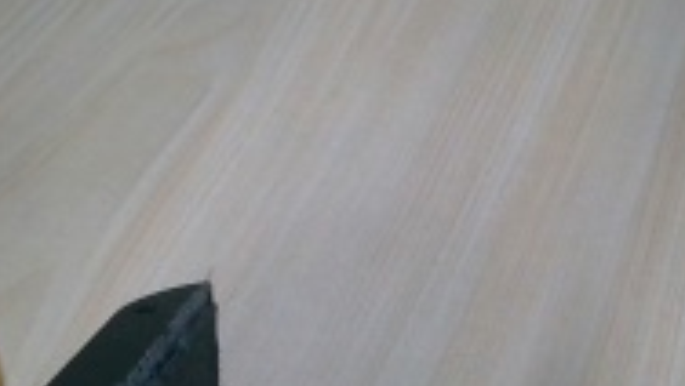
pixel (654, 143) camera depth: 20.4cm
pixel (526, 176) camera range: 20.2cm
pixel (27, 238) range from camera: 20.7cm
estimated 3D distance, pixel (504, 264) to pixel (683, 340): 4.4cm
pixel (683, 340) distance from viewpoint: 16.7cm
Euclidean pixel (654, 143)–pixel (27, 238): 16.4cm
